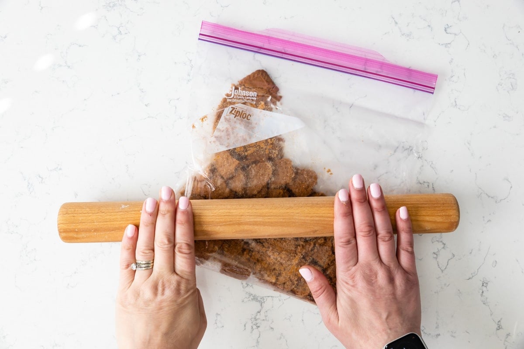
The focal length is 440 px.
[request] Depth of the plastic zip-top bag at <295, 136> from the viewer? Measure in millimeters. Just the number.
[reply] 479
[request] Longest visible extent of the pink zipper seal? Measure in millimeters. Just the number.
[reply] 271
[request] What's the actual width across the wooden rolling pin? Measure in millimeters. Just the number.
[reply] 38
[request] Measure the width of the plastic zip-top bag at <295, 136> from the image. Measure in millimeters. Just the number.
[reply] 271
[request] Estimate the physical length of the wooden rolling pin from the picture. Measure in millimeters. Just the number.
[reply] 401
